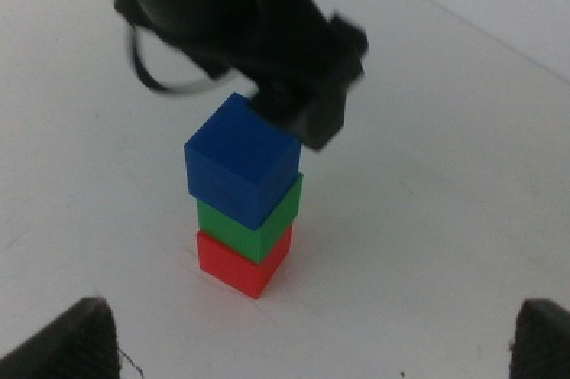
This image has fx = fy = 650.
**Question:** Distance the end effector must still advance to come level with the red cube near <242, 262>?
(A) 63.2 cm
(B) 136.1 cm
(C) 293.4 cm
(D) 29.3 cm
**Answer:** D

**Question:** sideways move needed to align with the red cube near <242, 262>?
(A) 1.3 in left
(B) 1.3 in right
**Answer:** A

